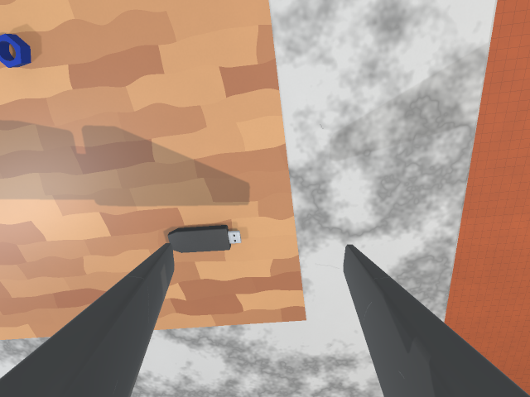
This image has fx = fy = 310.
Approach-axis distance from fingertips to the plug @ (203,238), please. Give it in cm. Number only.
5.2

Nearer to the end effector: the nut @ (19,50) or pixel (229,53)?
pixel (229,53)

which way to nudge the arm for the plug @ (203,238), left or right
left

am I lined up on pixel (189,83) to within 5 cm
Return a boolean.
false

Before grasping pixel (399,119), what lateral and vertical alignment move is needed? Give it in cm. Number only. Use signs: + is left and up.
(-7.0, +4.9)

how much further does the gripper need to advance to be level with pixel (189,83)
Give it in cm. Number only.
5.2

